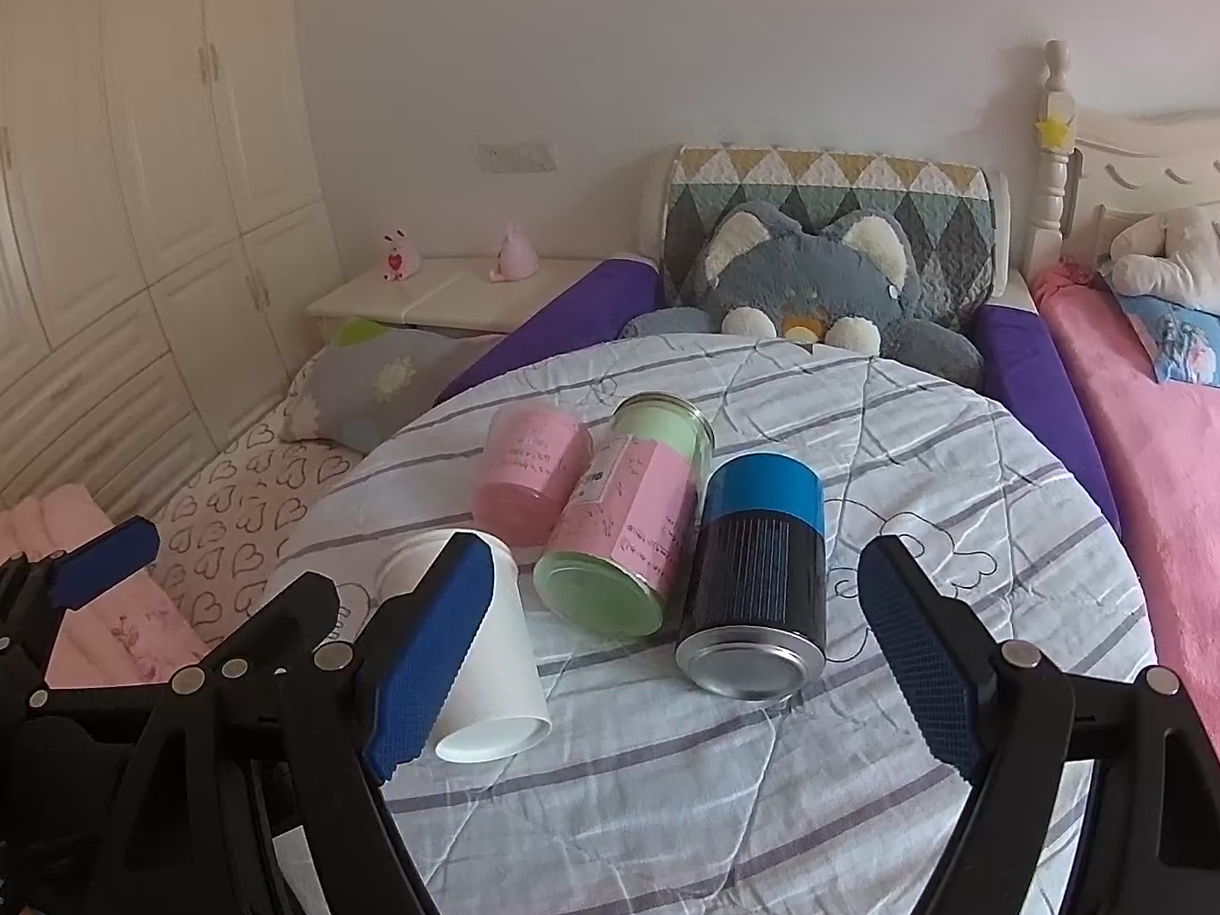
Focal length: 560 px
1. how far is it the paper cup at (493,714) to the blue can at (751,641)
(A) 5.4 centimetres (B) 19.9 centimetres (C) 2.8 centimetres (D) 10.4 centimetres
D
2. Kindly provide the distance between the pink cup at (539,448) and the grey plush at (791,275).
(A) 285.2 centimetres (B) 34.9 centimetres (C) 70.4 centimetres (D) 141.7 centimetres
C
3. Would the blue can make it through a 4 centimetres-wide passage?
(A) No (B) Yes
A
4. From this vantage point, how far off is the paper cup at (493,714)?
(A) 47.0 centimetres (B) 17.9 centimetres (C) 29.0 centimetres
B
